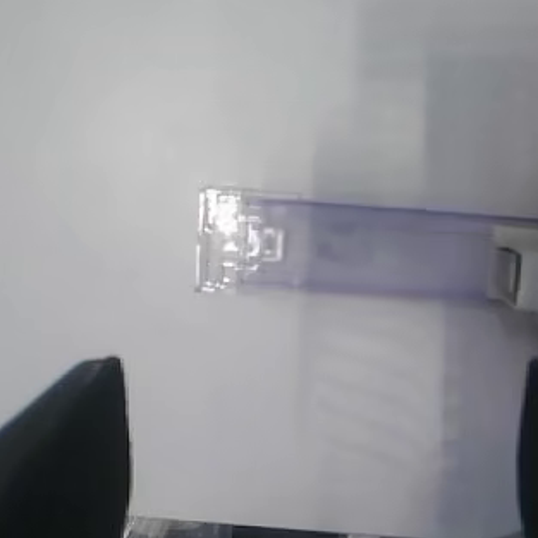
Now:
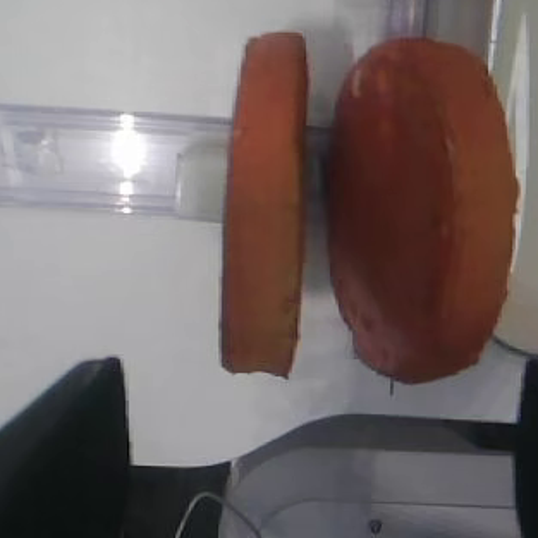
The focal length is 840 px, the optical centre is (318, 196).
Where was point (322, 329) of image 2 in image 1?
out of view
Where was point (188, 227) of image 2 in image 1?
[481, 314]
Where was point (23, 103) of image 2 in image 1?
[342, 201]
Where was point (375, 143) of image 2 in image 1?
out of view
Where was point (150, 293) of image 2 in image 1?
[443, 374]
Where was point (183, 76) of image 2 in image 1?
[485, 177]
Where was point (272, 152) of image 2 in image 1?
out of view
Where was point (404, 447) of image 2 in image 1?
out of view
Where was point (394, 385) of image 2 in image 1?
out of view
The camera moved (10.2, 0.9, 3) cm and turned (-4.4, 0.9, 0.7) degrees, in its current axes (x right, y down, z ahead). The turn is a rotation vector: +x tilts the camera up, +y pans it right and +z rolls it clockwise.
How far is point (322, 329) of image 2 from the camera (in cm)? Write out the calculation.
Same point in image 1: out of view, so can't triangulate
Estimated depth ≈ 30.2 cm
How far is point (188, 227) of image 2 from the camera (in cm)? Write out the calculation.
Same point in image 1: (481, 314)
Lens distortion: small
With the camera's turn undone = (481, 314) rotated by (4.4, -0.9, -0.7) degrees = (467, 247)
Disparity in x = 467 - 188 = 279 px
Pixels from centre = 467 - 318 = 149 px
Depth = (focal length × move right - pixels from centre × move ahead) / disparity = (840 × 10.2 - 149 × 3) / 279 = (8568 - 447) / 279 = 8121 / 279 = 29.1 cm
